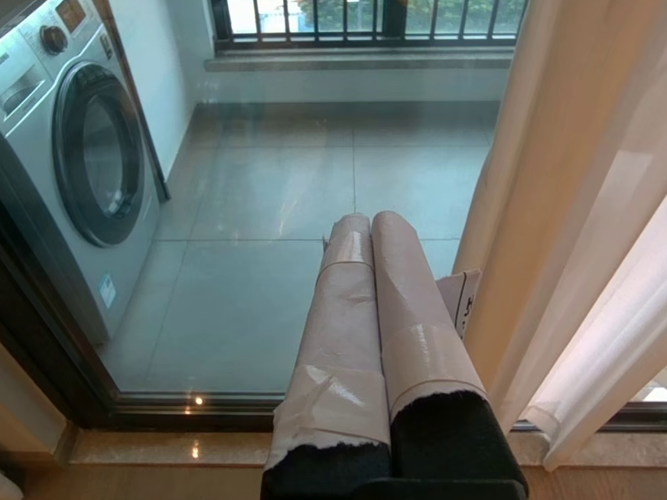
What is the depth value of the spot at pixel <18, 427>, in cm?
The range from the camera to the spot at pixel <18, 427> is 102.1 centimeters.
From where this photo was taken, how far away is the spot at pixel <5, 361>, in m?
The spot at pixel <5, 361> is at a depth of 0.999 meters.
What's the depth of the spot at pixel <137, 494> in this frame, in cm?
The distance between the lens and the spot at pixel <137, 494> is 108.9 centimeters.
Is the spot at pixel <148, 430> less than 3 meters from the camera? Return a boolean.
true
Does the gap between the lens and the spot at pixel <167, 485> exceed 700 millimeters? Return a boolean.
true
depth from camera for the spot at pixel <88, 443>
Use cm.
From where the picture was taken, the spot at pixel <88, 443> is about 117.8 centimeters away.
